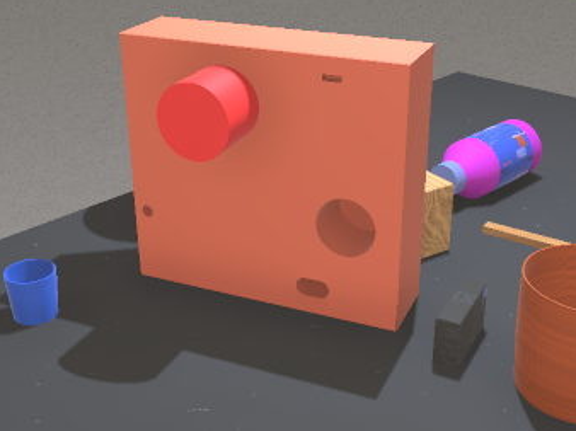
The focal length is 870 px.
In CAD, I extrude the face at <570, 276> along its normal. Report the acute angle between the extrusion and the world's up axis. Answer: 89 degrees
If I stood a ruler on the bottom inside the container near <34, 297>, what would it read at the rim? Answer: 1.3 inches
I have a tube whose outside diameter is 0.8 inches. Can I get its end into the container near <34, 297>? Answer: yes
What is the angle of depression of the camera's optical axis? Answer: 25 degrees
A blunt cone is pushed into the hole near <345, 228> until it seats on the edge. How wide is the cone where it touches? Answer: 1.7 inches
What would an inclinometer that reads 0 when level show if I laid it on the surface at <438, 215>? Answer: 90 degrees
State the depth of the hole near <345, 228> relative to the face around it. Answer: 1.7 inches
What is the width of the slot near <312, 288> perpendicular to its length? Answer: 0.5 inches
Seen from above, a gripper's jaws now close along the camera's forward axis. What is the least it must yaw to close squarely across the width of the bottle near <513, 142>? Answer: 45 degrees
